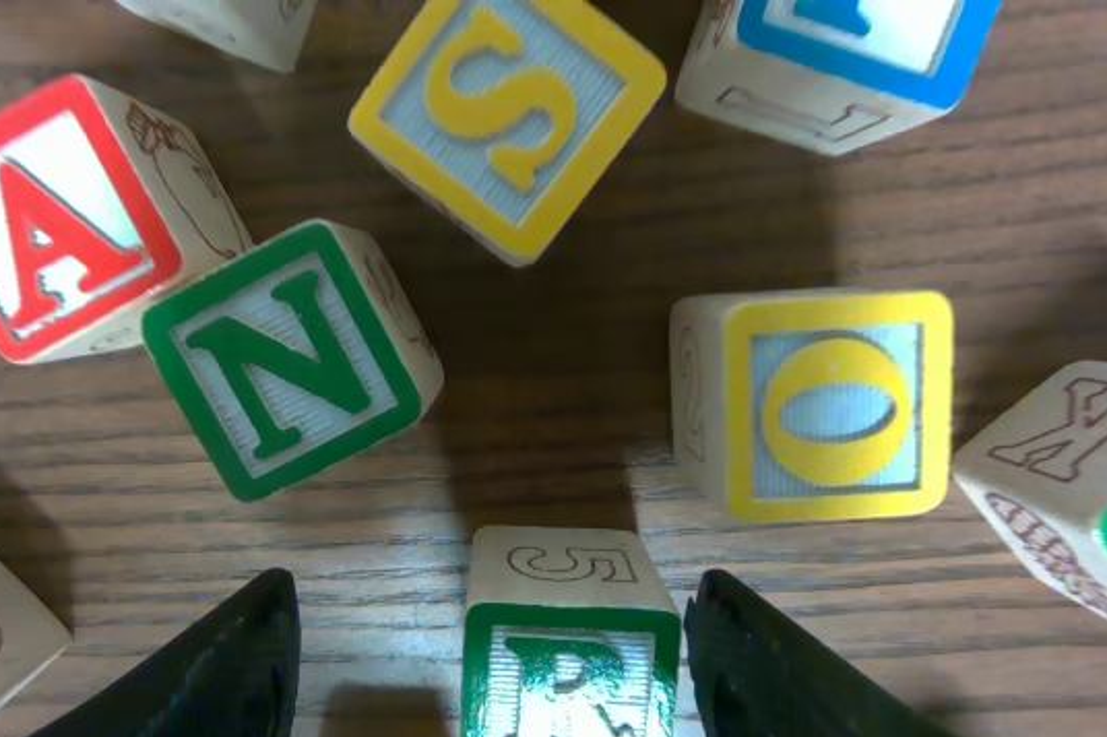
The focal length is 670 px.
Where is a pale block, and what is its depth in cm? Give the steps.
Location: (77, 217)
Edges: (12, 106), (139, 318)
Apparent span = √((139 - 12)² + (318 - 106)²) = 247 px
Actual span ≈ 3.0 cm
Distance from the camera = focal length · actual span / apparent span = 670 · 3.0 / 247 = 8.1 cm
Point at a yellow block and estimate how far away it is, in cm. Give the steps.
Location: (835, 341)
Edges: (838, 296), (842, 519)
Apparent span = √((842 - 838)² + (519 - 296)²) = 223 px
Actual span ≈ 3.0 cm
Distance from the camera = focal length · actual span / apparent span = 670 · 3.0 / 223 = 9.0 cm
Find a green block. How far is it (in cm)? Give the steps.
Location: (283, 370)
Edges: (236, 260), (337, 461)
Apparent span = √((337 - 236)² + (461 - 260)²) = 225 px
Actual span ≈ 2.9 cm
Distance from the camera = focal length · actual span / apparent span = 670 · 2.9 / 225 = 8.6 cm
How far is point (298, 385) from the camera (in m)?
0.09
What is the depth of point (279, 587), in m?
0.09
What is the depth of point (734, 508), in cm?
8.9
